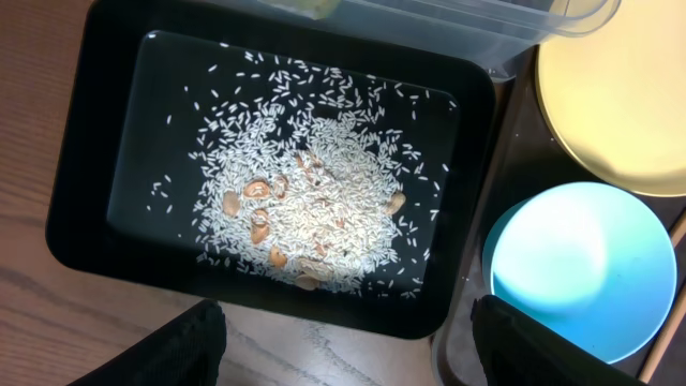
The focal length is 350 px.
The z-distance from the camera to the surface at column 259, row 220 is 0.263 meters.
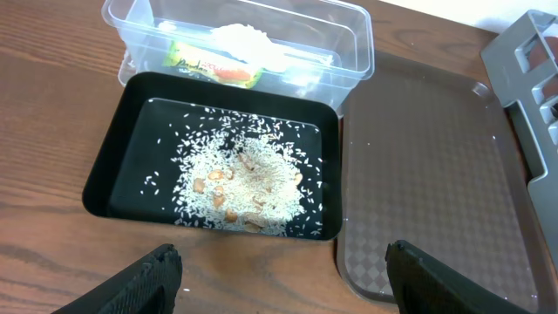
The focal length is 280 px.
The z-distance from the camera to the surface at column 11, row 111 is 0.338 meters.
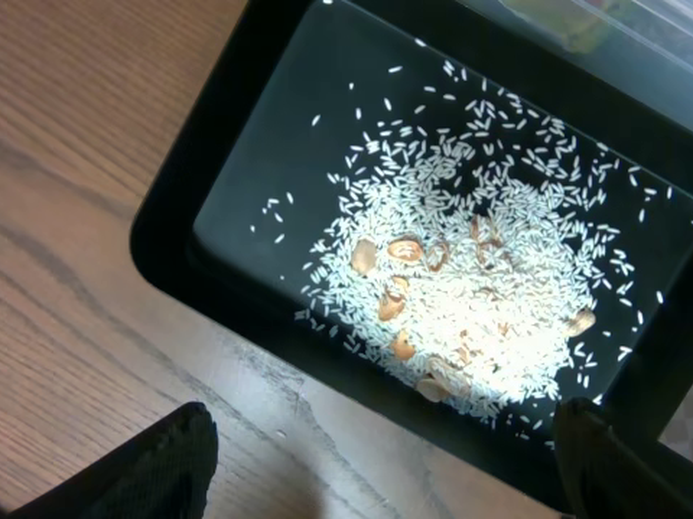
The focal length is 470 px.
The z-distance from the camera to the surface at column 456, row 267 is 0.252 meters.
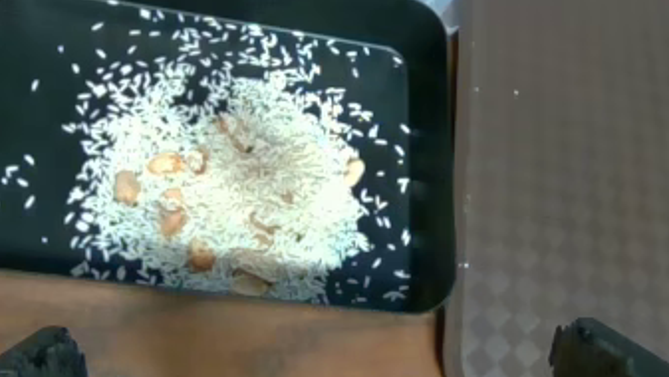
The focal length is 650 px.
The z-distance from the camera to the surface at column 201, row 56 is 0.375 meters.
